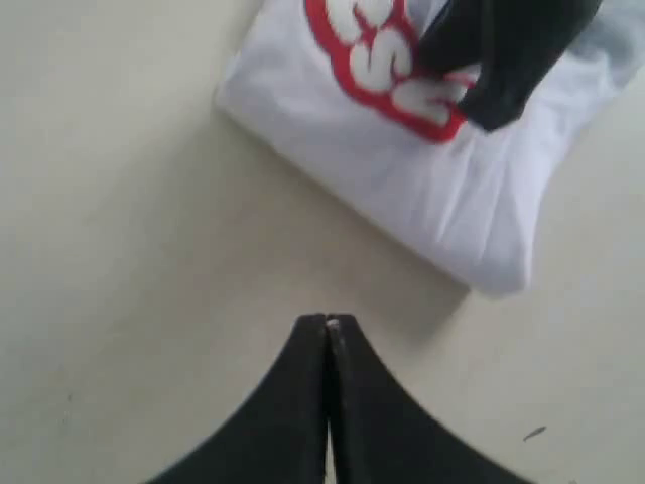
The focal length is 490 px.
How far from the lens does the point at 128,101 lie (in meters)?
0.321

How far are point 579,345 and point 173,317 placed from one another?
23.8cm

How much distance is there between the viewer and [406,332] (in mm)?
293

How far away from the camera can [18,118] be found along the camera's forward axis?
12.57 inches

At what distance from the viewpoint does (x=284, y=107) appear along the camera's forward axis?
12.33 inches

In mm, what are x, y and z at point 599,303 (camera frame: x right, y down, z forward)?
(164, 49, 296)

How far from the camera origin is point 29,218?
1.007 feet

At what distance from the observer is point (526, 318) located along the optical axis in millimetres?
294

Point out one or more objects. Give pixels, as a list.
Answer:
- bare table (328, 321)

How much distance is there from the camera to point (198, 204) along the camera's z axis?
30.7 centimetres

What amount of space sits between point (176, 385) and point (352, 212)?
14.4cm

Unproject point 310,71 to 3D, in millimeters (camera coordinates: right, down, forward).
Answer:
(-6, -94, 313)

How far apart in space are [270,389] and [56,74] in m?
0.316

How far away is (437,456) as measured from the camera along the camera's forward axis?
63mm

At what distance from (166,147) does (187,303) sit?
9.8 cm
